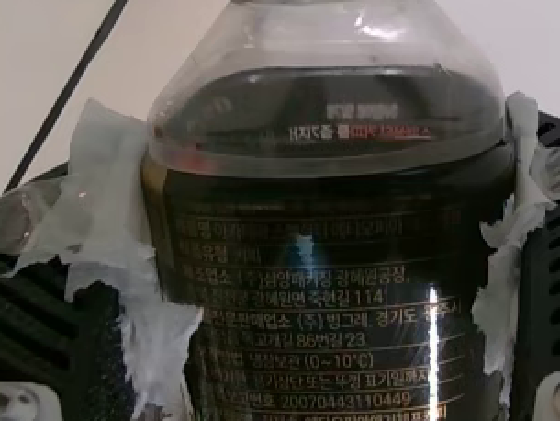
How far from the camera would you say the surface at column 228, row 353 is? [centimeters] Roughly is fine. 10 centimeters
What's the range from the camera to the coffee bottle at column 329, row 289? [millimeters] 96 millimeters
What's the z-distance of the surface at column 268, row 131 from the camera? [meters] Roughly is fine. 0.10 meters
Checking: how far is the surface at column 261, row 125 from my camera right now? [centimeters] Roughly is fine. 10 centimeters
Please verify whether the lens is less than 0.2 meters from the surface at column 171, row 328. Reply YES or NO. YES
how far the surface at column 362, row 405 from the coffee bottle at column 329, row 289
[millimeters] 18 millimeters
